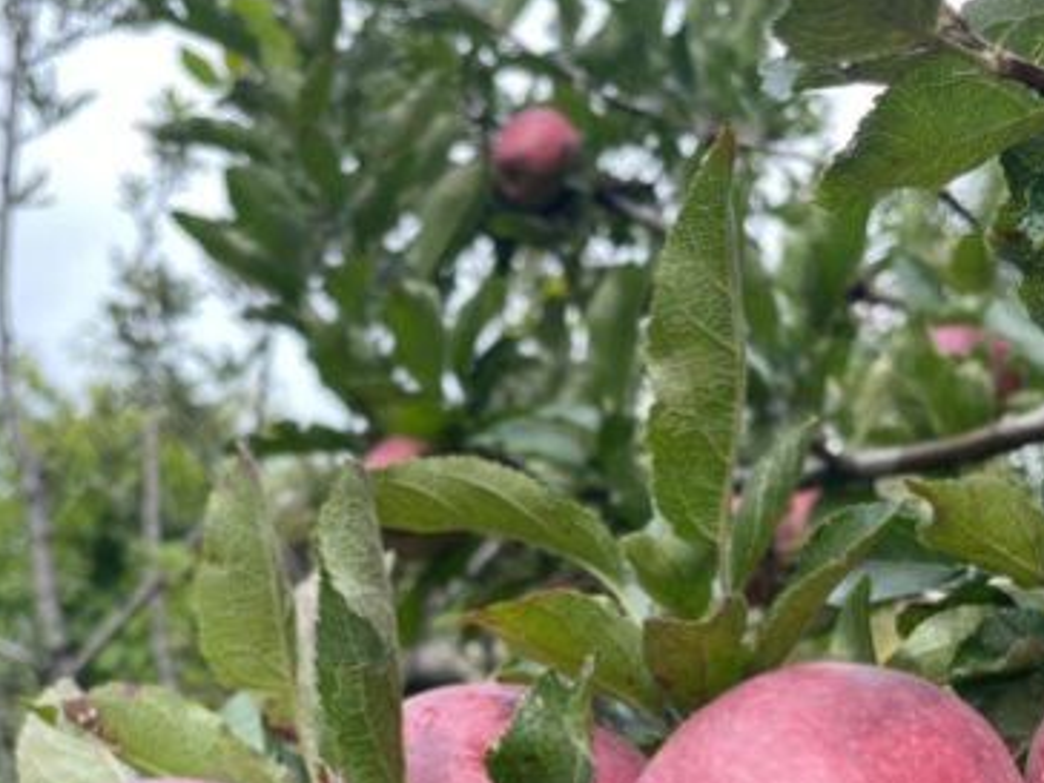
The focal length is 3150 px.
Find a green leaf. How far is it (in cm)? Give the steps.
Location: (698, 354)
Opposite edges: (689, 537), (724, 130)
Size in the image = √((724 − 689)² + (537 − 130)²) = 409 px
Real size ≈ 7.6 cm
Distance from the camera = focal length × real size ÷ size in the image = 3150 × 7.6 ÷ 409 = 58.5 cm
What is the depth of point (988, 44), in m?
0.558
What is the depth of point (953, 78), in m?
0.558
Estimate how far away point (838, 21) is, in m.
0.549
